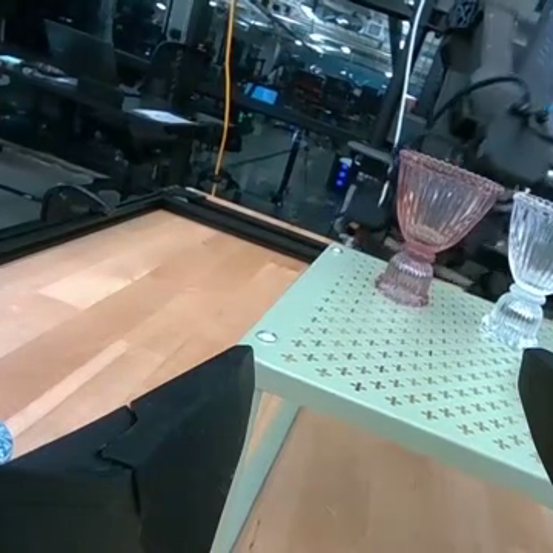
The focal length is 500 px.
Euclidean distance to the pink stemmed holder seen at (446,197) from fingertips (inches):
8.0
